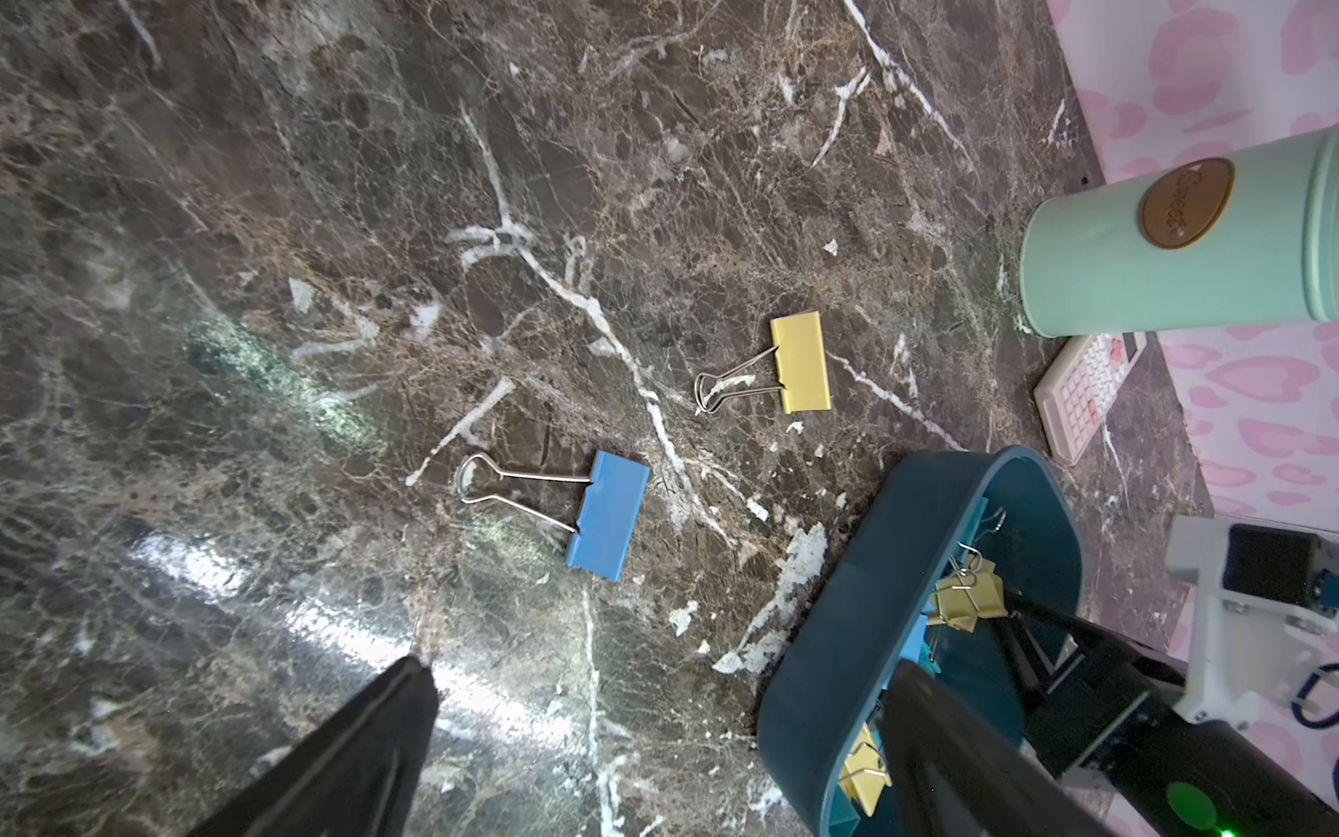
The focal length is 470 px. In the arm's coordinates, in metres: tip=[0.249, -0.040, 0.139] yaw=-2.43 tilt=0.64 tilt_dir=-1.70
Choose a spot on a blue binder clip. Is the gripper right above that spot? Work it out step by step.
Blue binder clip: pixel (611, 503)
Where the gripper would land: (512, 526)
Offset right in the picture: about 0.040 m
Offset up in the picture: about 0.008 m
Picture right, in the arm's axes = (cos(yaw), sin(yaw)) = (cos(-2.43), sin(-2.43)) = (-0.757, -0.653)
Picture up, in the arm's axes = (-sin(yaw), cos(yaw)) = (0.653, -0.757)
Move = offset right * picture right + offset up * picture up = 0.040 * (-0.757, -0.653) + 0.008 * (0.653, -0.757) = (-0.025, -0.032) m
Target = tip + move = (0.249, -0.040) + (-0.025, -0.032) = (0.224, -0.072) m
Distance to move = sqrt((-0.025)^2 + (-0.032)^2) = 0.041 m
Lined up (within 0.02 m)? 0.041 >= 0.02, so no
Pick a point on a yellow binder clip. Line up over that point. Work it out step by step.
Yellow binder clip: pixel (797, 333)
Where the gripper would land: (512, 526)
Offset right in the picture: about 0.146 m
Offset up in the picture: about 0.084 m
Picture right, in the arm's axes = (cos(yaw), sin(yaw)) = (cos(-2.43), sin(-2.43)) = (-0.757, -0.653)
Picture up, in the arm's axes = (-sin(yaw), cos(yaw)) = (0.653, -0.757)
Move = offset right * picture right + offset up * picture up = 0.146 * (-0.757, -0.653) + 0.084 * (0.653, -0.757) = (-0.056, -0.159) m
Target = tip + move = (0.249, -0.040) + (-0.056, -0.159) = (0.193, -0.199) m
Distance to move = sqrt((-0.056)^2 + (-0.159)^2) = 0.169 m
Lined up before the move (within 0.02 m)? 0.169 >= 0.02, so no
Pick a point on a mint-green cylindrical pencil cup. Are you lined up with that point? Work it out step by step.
Mint-green cylindrical pencil cup: pixel (1206, 242)
Where the gripper would land: (512, 526)
Offset right in the picture: about 0.387 m
Offset up in the picture: about 0.138 m
Picture right, in the arm's axes = (cos(yaw), sin(yaw)) = (cos(-2.43), sin(-2.43)) = (-0.757, -0.653)
Picture up, in the arm's axes = (-sin(yaw), cos(yaw)) = (0.653, -0.757)
Move = offset right * picture right + offset up * picture up = 0.387 * (-0.757, -0.653) + 0.138 * (0.653, -0.757) = (-0.203, -0.357) m
Target = tip + move = (0.249, -0.040) + (-0.203, -0.357) = (0.046, -0.397) m
Distance to move = sqrt((-0.203)^2 + (-0.357)^2) = 0.411 m
Lined up (within 0.02 m)? 0.411 >= 0.02, so no
